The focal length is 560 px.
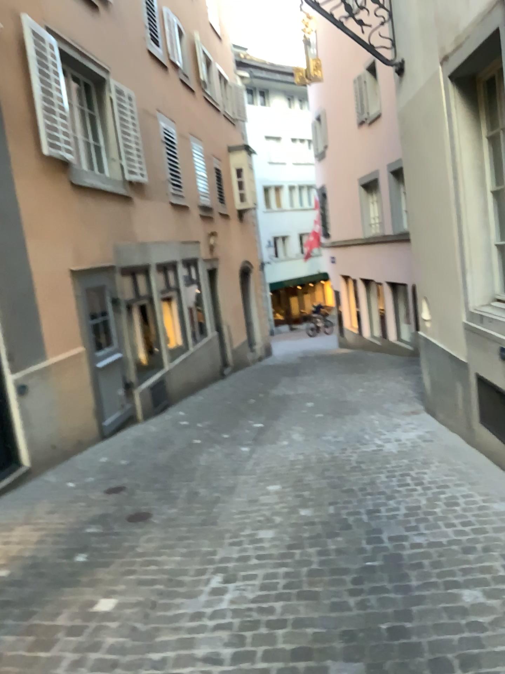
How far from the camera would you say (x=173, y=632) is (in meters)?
2.41

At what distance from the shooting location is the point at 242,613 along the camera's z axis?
248 cm

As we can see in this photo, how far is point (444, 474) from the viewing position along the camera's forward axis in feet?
13.1

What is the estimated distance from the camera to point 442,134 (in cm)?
427

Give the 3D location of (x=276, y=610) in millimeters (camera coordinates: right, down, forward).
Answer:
(109, 1229, 2459)

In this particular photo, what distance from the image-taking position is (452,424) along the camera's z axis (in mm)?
4938

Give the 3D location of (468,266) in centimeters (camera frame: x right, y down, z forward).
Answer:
(166, -49, 430)

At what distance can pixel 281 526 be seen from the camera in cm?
343

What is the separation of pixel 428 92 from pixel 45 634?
4.41 metres

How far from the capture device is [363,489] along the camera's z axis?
391 centimetres

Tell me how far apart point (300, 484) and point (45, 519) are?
1.86 m

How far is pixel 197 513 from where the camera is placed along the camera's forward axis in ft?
12.7

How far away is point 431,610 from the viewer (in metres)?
2.31

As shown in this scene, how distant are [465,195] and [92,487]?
377cm

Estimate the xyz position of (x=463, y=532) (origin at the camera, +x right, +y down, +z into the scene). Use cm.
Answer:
(113, 108, 301)

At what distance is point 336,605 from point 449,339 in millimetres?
2858

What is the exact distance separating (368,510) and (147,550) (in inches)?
53.8
